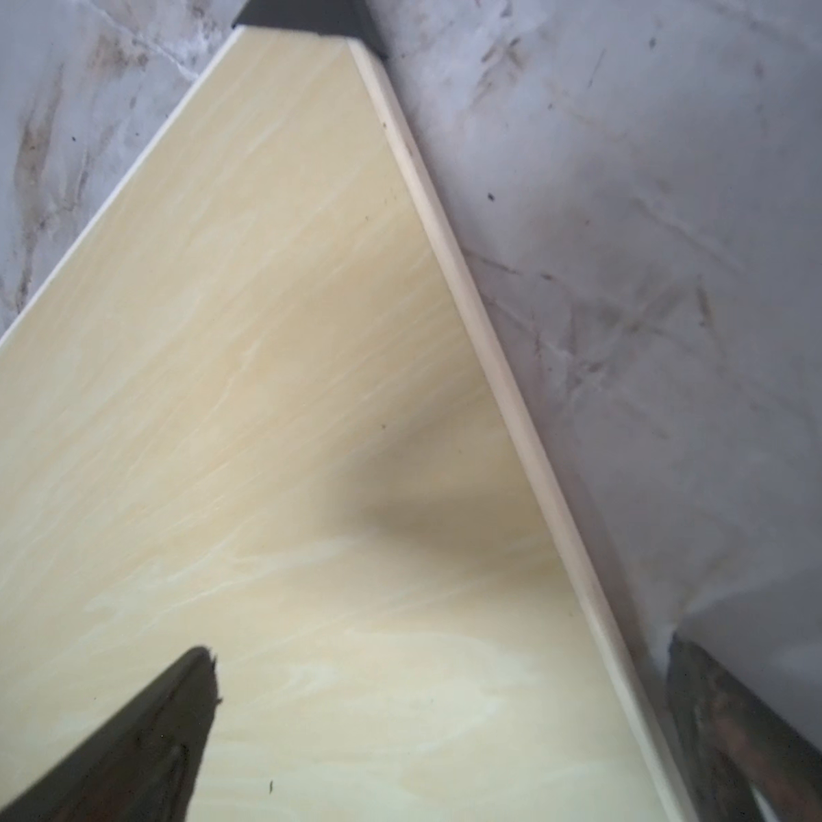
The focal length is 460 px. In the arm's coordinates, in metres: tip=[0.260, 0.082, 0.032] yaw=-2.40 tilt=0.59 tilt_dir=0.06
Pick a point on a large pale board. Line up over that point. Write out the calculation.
Large pale board: pixel (218, 460)
Going straight down, the gripper lands at: (479, 628)
Offset right in the picture ≈ -0.086 m
Offset up in the picture ≈ 0.030 m
Picture right, in the arm's axes = (cos(yaw), sin(yaw)) = (cos(-2.40), sin(-2.40)) = (-0.737, -0.675)
Picture up, in the arm's axes = (-sin(yaw), cos(yaw)) = (0.675, -0.737)
Move = offset right × picture right + offset up × picture up = -0.086 × (-0.737, -0.675) + 0.030 × (0.675, -0.737) = (0.084, 0.036) m
Target = tip + move = (0.260, 0.082) + (0.084, 0.036) = (0.344, 0.118) m
Length of the move = √(0.084² + 0.036²) = 0.091 m
Lined up before moving (within 0.02 m)? 0.091 ≥ 0.02, so no
